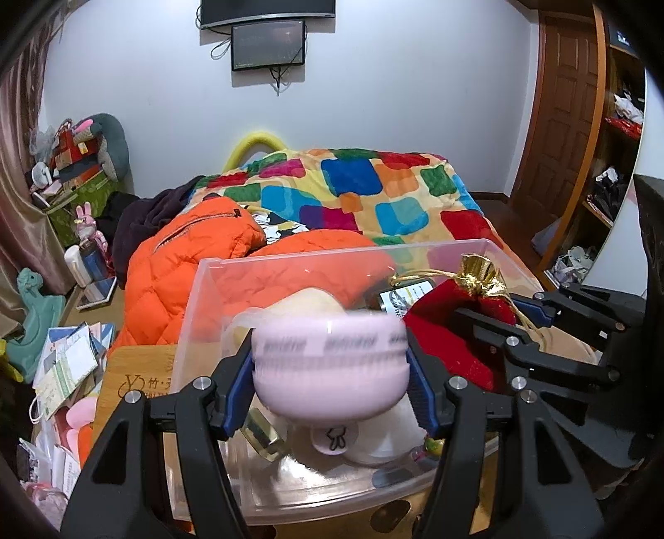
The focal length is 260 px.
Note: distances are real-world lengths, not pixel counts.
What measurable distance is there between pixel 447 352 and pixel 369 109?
162.2cm

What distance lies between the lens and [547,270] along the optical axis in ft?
3.638

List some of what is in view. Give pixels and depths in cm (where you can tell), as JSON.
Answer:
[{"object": "colourful blanket", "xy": [365, 195], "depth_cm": 66.9}, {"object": "round pink case", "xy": [330, 365]}, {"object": "pouch", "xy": [449, 335], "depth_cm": 14.0}, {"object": "orange jacket", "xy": [187, 257], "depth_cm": 27.1}, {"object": "wooden desk", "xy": [137, 373], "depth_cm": 16.1}, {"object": "clear plastic bin", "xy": [316, 494]}]

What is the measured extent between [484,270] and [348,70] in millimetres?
1551

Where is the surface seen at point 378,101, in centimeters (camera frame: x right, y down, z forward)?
(29.0, -104.2, 133.2)

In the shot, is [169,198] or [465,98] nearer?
[169,198]

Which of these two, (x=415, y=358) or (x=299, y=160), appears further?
(x=299, y=160)

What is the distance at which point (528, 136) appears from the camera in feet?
4.844

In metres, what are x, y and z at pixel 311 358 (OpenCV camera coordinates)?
(-0.006, 0.027, 0.072)

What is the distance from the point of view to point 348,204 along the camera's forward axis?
0.664 metres

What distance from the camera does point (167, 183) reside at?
1.348m

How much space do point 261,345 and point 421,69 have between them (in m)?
1.815

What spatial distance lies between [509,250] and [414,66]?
1.397 m

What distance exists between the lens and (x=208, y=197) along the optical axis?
0.524m

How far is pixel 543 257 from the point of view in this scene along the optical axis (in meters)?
1.102

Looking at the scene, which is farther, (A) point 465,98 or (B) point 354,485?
(A) point 465,98

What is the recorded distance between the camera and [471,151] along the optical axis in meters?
1.677

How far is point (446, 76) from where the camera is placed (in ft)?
4.034
